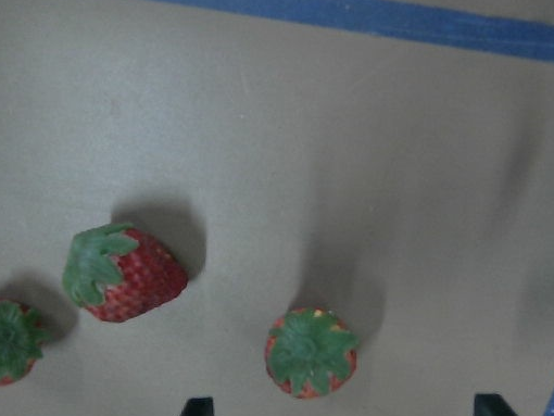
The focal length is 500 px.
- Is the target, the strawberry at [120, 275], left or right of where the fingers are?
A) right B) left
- B) left
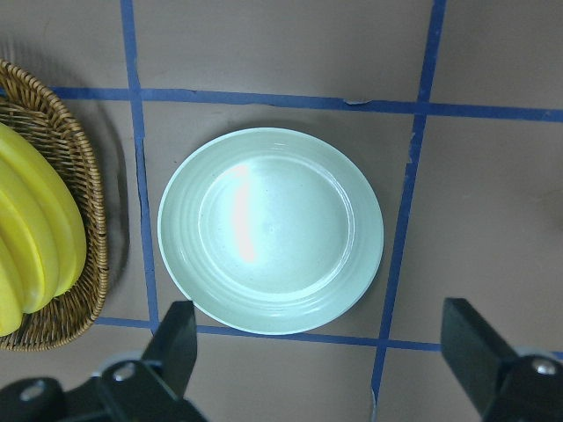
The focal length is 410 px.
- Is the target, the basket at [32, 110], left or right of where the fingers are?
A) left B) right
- A) left
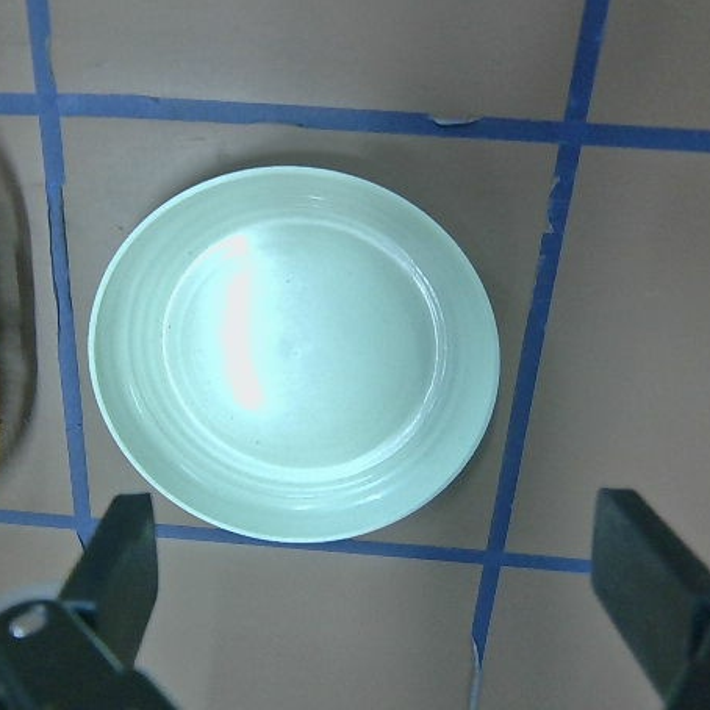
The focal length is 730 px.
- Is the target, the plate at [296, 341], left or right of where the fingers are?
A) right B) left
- B) left
